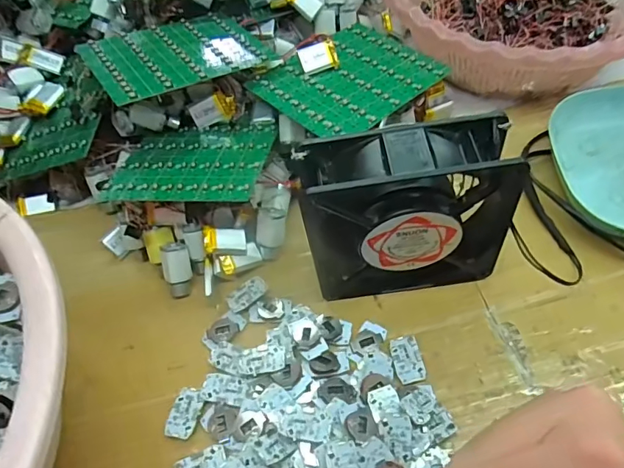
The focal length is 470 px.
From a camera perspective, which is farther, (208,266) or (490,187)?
(208,266)

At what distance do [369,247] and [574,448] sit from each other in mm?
148

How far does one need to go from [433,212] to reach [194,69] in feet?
0.716

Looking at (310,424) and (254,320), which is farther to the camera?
(254,320)

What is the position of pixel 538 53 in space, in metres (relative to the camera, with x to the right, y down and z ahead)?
(0.167, -0.133, 0.339)

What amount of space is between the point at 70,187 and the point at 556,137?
0.406 m

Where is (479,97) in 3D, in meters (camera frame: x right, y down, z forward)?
(0.161, -0.130, 0.443)

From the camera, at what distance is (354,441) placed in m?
0.255

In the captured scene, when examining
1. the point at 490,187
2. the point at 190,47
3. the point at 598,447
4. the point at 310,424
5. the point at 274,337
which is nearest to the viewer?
the point at 598,447

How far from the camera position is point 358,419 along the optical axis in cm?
26.5

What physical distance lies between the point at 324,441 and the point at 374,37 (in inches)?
12.78

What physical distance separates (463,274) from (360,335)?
82mm

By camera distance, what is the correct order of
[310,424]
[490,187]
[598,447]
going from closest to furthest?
[598,447]
[490,187]
[310,424]

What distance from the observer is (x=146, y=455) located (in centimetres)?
28.4

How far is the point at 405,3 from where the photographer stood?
0.393m

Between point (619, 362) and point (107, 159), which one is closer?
point (619, 362)

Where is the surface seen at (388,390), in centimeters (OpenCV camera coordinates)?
(4.6, 9.3, 27.5)

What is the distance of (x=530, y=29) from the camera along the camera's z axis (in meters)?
0.449

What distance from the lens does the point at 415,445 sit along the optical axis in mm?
255

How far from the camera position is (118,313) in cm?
35.0

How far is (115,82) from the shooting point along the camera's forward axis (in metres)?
0.353

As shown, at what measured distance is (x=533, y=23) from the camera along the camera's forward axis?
1.485 feet

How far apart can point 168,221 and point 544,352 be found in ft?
0.889
